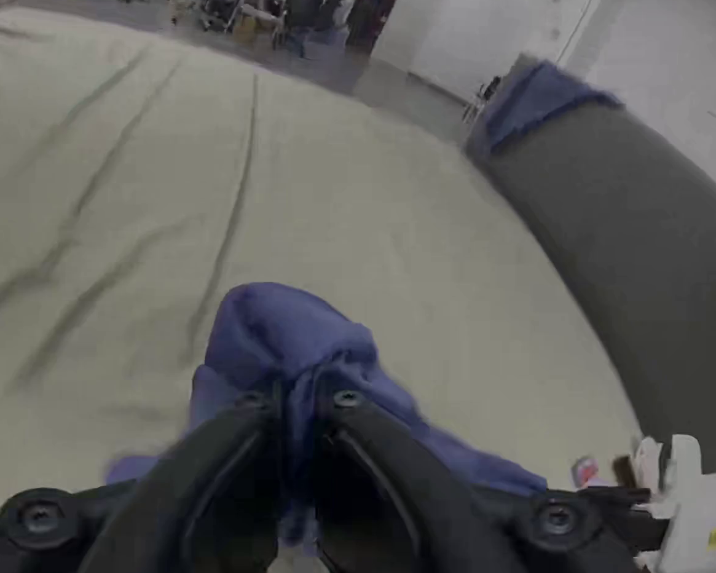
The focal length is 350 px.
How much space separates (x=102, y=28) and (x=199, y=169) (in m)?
0.828

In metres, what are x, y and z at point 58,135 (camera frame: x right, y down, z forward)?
(-0.450, -0.215, 0.359)

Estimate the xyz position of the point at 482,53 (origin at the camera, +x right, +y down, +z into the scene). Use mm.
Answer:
(3024, -4962, 6396)

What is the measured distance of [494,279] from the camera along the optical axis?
731 millimetres

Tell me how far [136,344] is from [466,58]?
8390 millimetres

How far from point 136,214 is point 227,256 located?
0.130 metres

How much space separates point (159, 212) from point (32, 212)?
0.167 meters

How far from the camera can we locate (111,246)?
1.062 feet

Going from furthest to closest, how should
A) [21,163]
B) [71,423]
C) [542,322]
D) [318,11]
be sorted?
[318,11] → [542,322] → [21,163] → [71,423]

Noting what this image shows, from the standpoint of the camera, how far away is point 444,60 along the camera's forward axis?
253.82 inches

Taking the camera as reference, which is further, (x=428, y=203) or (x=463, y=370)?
(x=428, y=203)

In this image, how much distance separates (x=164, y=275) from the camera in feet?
1.128

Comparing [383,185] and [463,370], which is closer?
[463,370]

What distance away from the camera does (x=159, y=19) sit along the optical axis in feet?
8.326

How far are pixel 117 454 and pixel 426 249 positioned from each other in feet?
1.924

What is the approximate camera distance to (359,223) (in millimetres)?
610

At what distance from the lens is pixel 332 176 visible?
679 mm

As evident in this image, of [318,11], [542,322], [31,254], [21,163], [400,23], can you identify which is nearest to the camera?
[31,254]

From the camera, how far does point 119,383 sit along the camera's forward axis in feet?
0.833

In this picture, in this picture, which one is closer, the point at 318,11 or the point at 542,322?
the point at 542,322

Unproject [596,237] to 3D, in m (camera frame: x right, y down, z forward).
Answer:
(0.683, -0.106, 0.858)

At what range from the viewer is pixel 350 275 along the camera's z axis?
50.7 cm

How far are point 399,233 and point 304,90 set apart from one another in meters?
0.689
